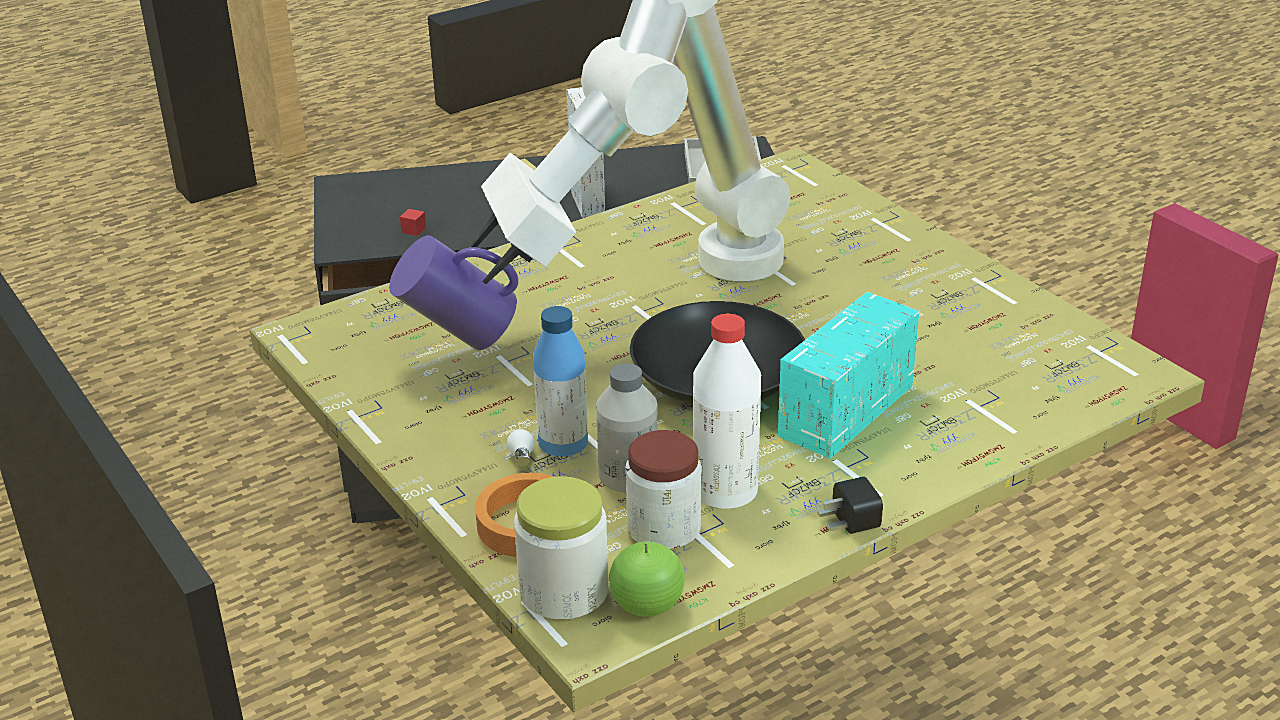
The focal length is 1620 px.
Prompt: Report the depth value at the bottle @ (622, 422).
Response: 152 cm

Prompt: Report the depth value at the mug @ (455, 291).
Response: 168 cm

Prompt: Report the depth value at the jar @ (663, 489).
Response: 145 cm

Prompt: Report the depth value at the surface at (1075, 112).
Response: 407 cm

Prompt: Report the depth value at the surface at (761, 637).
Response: 251 cm

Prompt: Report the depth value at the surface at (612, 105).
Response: 163 cm

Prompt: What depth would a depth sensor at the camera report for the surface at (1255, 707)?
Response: 237 cm

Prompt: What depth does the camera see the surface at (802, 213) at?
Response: 203 cm

